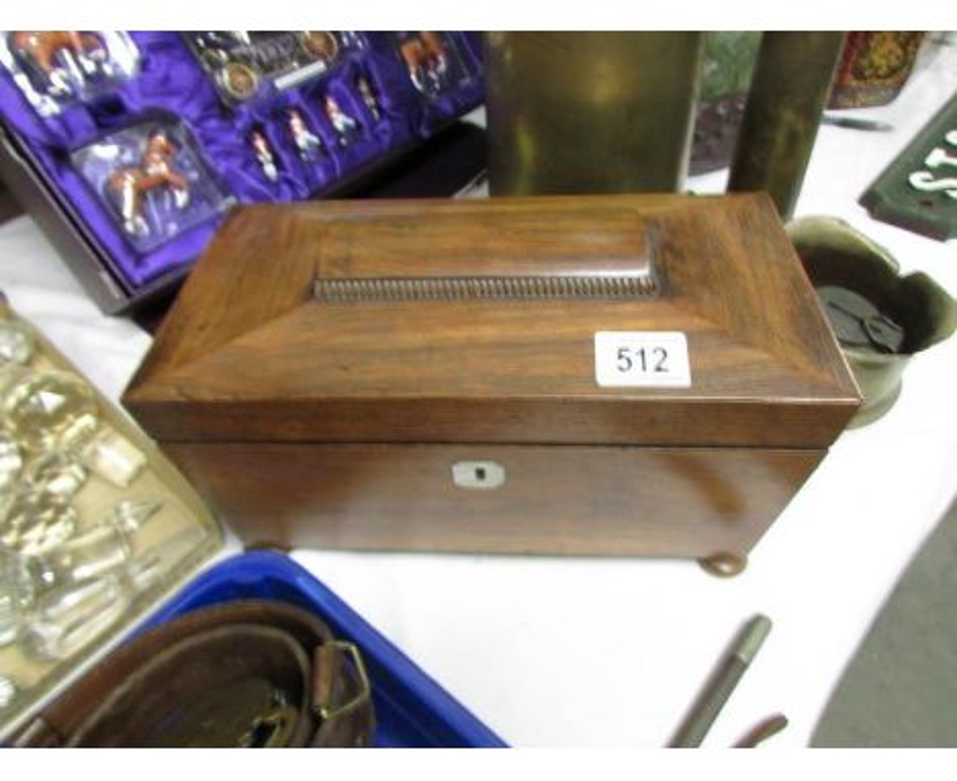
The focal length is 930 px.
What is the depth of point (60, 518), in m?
0.488
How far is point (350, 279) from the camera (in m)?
0.420
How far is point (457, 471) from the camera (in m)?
0.427
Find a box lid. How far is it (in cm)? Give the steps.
Position in the image: (493, 324)
Opposite edges: (162, 330), (825, 324)
Apparent size = sqrt((825 - 162)^2 + (330 - 324)^2) = 663 px
True size: about 29.0 cm
Distance from the camera = focal length * true size / apparent size = 930 * 29.0 / 663 = 40.7 cm
